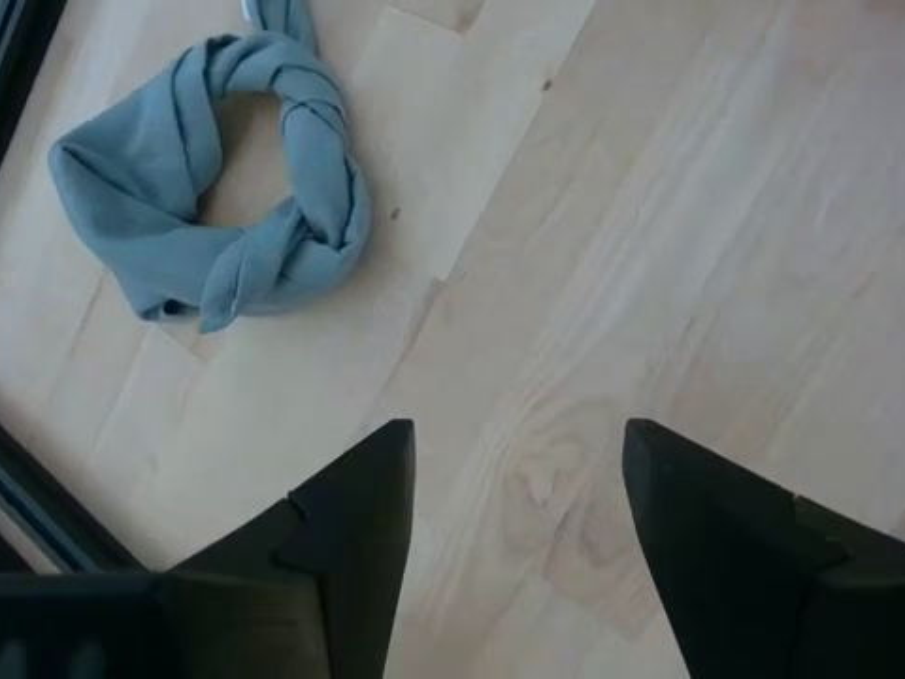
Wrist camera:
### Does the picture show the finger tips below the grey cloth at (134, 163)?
yes

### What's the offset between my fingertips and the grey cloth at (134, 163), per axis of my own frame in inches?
left 6.8 in, up 1.5 in, forward 8.3 in

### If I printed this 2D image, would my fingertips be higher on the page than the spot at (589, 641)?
yes

